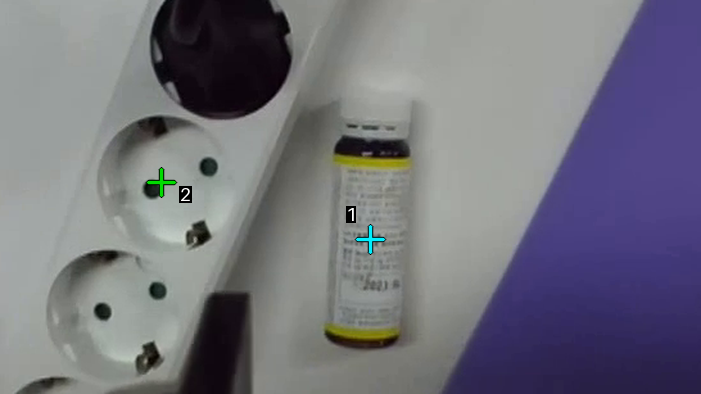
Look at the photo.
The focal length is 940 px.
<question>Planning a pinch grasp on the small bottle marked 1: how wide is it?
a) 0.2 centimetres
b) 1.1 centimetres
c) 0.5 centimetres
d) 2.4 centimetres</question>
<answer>d</answer>
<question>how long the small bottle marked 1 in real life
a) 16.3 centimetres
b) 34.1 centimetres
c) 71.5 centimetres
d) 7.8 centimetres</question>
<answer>d</answer>
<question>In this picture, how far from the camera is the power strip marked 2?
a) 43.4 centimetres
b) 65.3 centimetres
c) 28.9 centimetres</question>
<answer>c</answer>
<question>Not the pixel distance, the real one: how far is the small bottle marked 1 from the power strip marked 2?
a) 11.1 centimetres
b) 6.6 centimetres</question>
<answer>b</answer>
